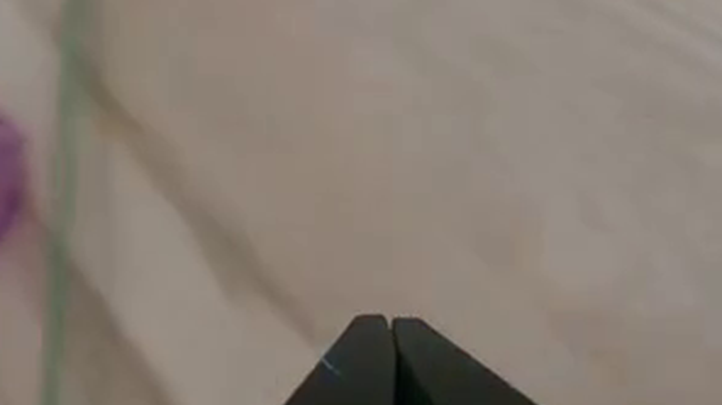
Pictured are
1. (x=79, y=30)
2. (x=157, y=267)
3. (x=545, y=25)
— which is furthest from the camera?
(x=79, y=30)

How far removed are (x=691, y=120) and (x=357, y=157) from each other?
89 mm

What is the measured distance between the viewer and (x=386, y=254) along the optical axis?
0.724 ft

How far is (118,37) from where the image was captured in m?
0.281

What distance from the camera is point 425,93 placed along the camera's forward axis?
229 millimetres

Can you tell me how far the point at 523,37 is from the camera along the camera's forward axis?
22.2 centimetres

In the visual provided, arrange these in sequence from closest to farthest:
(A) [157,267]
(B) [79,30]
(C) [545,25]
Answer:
(C) [545,25]
(A) [157,267]
(B) [79,30]

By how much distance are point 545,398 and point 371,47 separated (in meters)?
0.113

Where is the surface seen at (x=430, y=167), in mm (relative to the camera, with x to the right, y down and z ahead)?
(19, -10, 222)

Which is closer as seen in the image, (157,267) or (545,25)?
(545,25)

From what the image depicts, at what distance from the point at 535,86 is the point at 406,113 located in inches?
1.46

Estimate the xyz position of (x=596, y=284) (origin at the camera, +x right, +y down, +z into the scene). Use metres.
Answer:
(0.058, 0.020, 0.198)

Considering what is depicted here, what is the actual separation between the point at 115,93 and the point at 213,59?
0.041 metres

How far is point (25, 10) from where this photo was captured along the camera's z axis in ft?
0.997

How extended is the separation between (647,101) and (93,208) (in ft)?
0.581

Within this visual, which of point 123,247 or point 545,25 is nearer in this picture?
point 545,25

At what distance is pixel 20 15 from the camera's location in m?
0.304

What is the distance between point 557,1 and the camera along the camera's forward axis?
22.1 cm

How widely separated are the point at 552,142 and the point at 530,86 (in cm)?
1.7

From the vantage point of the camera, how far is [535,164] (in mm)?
211

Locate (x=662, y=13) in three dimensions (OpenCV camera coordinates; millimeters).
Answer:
(78, -49, 209)

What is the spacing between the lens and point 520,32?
22.3 centimetres

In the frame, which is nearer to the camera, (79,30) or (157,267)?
(157,267)
